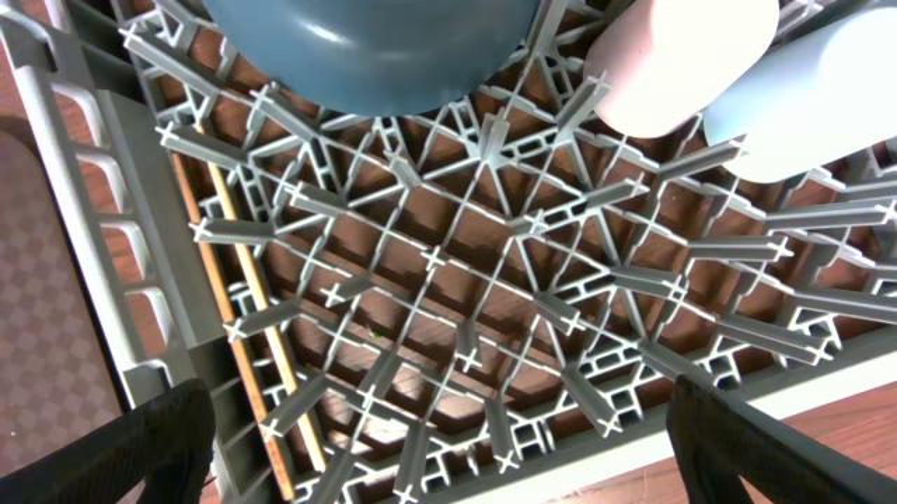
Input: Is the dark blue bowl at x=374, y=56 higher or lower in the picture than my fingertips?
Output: Higher
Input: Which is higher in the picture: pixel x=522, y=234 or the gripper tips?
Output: Pixel x=522, y=234
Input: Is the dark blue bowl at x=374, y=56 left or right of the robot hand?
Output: left
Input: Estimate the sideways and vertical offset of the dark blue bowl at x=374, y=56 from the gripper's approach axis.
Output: Left: 1.4 in, up: 2.6 in
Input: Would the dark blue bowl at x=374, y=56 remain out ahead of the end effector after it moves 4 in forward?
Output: Yes
